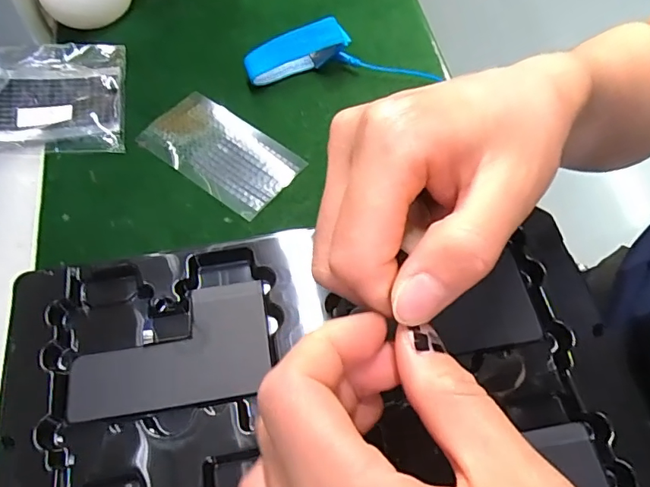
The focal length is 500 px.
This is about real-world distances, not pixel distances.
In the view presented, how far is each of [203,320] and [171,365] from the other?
2.6 cm

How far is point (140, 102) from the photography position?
0.362 meters

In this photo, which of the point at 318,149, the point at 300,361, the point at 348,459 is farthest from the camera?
the point at 318,149

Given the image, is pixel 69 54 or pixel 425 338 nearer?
pixel 425 338

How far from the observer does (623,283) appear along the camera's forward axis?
302mm

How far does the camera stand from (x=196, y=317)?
25.4 centimetres

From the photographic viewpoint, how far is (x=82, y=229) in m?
0.315

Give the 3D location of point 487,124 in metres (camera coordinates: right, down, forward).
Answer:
(0.051, -0.038, 0.157)

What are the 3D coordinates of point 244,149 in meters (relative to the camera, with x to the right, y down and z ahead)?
(-0.056, -0.066, 0.346)

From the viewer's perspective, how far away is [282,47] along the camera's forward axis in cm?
35.2

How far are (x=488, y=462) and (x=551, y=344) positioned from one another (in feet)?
0.513

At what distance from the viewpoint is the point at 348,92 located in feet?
1.186

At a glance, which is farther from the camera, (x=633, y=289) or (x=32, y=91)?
(x=32, y=91)

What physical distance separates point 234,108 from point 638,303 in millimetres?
285

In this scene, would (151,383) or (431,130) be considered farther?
(151,383)

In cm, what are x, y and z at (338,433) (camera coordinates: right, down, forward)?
(0.3, 4.4, 11.4)

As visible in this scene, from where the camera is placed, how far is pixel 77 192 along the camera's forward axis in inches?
12.86

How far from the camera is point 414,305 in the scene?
0.481ft

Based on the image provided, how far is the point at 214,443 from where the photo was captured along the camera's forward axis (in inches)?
8.64

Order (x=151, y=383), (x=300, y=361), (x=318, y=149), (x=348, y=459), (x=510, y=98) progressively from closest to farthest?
1. (x=348, y=459)
2. (x=300, y=361)
3. (x=510, y=98)
4. (x=151, y=383)
5. (x=318, y=149)

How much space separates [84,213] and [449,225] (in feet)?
0.850

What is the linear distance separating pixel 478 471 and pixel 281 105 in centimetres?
29.7

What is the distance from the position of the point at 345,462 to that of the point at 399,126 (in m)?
0.093
